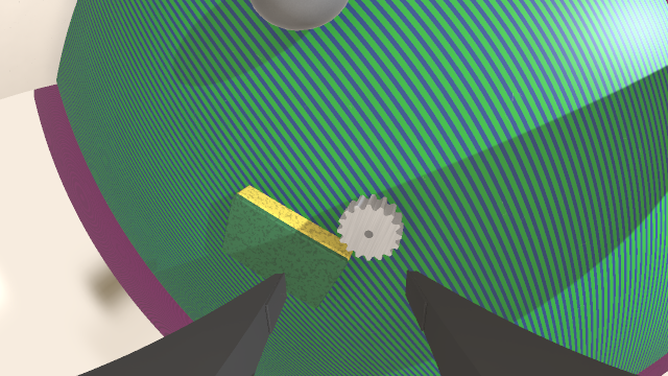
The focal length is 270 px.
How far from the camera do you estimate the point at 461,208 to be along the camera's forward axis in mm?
190

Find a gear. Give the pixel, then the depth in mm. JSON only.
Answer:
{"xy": [371, 221], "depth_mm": 197}

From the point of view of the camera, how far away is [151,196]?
311 millimetres

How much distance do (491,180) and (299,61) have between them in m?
0.170

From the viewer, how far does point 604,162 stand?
134 millimetres

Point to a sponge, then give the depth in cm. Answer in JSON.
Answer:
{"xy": [284, 245], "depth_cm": 22.4}

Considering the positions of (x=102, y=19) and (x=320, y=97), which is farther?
(x=102, y=19)

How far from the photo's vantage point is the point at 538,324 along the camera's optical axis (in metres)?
0.203

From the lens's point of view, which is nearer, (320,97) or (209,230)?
(320,97)

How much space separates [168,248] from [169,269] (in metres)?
0.056

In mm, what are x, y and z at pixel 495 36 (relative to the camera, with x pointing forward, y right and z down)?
(137, 109, -103)

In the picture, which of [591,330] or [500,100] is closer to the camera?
[500,100]

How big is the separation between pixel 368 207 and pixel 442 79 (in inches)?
4.12

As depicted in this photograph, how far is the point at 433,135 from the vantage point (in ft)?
0.584

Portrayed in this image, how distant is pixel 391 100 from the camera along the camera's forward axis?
178mm

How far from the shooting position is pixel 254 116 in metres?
0.216

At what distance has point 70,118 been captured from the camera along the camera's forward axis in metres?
0.348

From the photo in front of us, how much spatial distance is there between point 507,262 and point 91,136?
618mm

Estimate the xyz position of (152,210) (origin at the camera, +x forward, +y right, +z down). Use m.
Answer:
(0.322, -0.260, 0.032)
